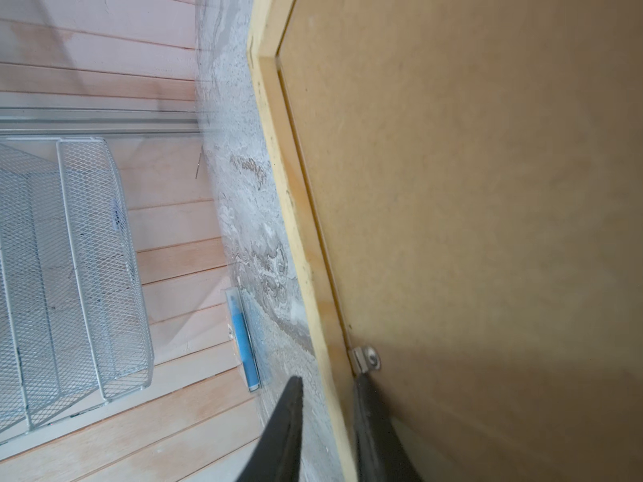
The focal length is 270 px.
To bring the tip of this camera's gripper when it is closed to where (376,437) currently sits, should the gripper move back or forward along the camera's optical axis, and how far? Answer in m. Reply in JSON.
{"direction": "back", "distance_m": 0.029}

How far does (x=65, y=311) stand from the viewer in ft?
1.367

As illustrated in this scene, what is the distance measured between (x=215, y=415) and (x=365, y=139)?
0.584 meters

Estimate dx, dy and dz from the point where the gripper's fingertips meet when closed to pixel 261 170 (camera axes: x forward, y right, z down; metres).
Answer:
(0.105, -0.046, -0.098)

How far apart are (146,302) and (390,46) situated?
0.548 m

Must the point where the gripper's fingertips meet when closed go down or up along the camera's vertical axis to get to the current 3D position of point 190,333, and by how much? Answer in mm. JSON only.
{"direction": "down", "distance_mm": 109}

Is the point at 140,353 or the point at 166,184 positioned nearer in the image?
the point at 140,353

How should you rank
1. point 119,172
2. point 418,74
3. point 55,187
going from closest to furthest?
point 418,74 → point 55,187 → point 119,172

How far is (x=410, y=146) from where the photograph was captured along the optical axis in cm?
5.9

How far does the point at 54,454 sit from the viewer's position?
417mm

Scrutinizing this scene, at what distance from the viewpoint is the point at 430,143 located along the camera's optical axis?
5.4 cm

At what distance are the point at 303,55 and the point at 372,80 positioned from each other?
0.041 meters

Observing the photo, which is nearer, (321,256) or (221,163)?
(321,256)

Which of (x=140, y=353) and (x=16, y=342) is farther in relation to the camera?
(x=140, y=353)

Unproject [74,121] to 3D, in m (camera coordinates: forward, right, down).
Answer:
(0.438, -0.396, -0.180)

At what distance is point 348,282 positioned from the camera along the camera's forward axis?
9.2 centimetres

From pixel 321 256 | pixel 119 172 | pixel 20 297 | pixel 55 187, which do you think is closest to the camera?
pixel 321 256

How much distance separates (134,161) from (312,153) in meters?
0.524

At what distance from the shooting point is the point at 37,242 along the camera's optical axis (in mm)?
412

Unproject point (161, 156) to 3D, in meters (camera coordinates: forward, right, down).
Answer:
(0.510, -0.299, -0.150)

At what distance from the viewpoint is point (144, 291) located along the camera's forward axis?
0.481m

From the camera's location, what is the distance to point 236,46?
0.649 ft

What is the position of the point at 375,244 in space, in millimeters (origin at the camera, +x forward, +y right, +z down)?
(76, 15, 1)

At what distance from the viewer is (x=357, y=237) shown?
83 millimetres

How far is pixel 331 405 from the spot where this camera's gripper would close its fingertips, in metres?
0.014

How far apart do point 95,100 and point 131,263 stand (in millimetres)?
258

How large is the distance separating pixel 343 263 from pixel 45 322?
0.523 metres
